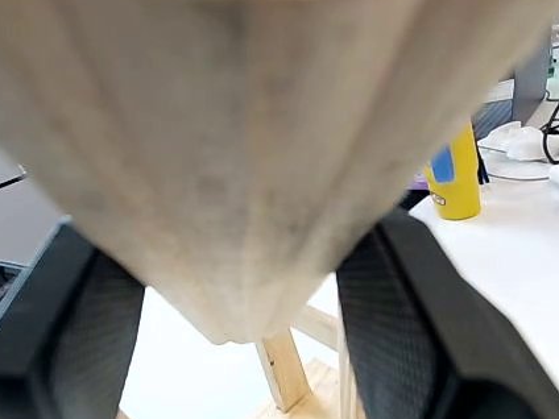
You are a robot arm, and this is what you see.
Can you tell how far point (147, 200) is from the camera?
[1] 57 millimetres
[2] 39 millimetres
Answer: [1] 57 millimetres
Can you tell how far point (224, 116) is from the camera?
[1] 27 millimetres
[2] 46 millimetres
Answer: [2] 46 millimetres
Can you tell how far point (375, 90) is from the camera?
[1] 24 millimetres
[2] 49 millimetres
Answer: [2] 49 millimetres
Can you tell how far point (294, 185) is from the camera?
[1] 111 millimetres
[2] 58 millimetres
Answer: [2] 58 millimetres
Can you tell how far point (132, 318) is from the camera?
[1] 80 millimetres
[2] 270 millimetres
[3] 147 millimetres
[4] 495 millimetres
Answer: [1] 80 millimetres
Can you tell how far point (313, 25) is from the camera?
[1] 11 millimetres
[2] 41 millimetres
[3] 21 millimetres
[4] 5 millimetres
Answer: [2] 41 millimetres
